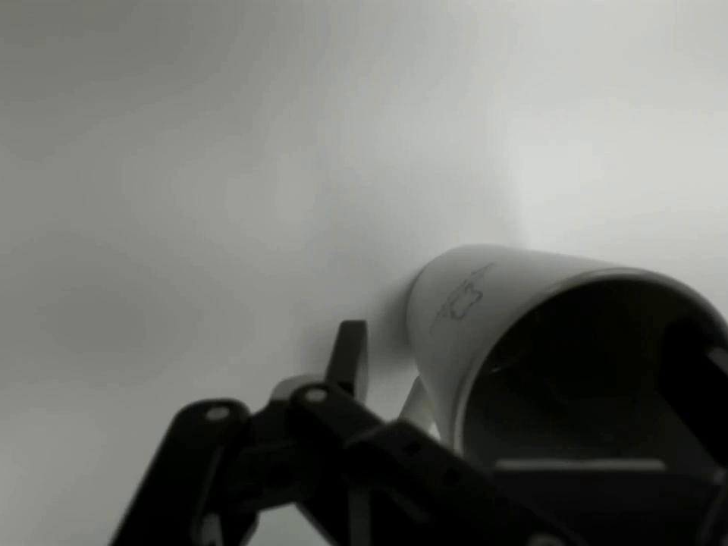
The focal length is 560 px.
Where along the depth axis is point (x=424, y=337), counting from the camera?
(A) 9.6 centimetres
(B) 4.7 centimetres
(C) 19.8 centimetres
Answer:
(C) 19.8 centimetres
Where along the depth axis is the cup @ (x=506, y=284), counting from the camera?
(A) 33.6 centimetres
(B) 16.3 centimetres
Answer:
(B) 16.3 centimetres
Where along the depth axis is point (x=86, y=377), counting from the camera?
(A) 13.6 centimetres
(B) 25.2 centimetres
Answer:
(B) 25.2 centimetres
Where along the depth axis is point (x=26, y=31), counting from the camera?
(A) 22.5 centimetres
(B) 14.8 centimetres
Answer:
(A) 22.5 centimetres
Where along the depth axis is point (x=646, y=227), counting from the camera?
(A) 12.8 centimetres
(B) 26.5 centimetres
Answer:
(B) 26.5 centimetres
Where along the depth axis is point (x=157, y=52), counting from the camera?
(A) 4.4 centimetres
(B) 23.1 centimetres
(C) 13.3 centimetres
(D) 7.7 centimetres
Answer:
(B) 23.1 centimetres
